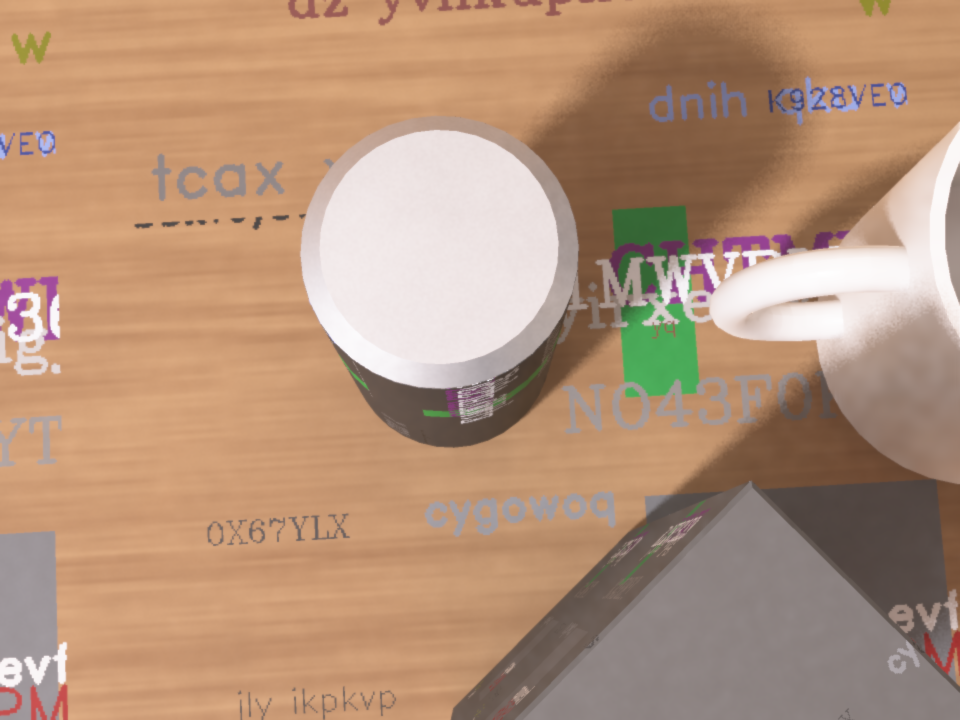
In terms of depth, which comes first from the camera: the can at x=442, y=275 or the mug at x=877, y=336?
can

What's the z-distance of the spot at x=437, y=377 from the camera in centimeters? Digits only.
30.5

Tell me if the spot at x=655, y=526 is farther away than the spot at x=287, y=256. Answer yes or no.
No.

